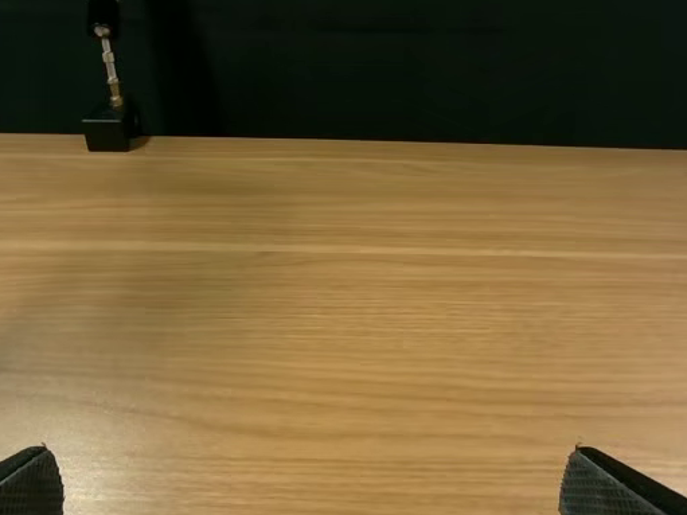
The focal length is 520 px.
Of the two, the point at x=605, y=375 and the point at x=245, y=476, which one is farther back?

The point at x=605, y=375.

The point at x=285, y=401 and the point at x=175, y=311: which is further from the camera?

The point at x=175, y=311.

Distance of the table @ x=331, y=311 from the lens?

0.355 metres.

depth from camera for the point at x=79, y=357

0.303 metres.

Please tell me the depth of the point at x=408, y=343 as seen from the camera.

0.332 metres.

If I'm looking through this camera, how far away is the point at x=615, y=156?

0.614 metres.

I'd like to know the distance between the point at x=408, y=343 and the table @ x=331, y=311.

0.057 metres.

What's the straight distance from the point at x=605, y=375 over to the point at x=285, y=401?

0.193 metres.

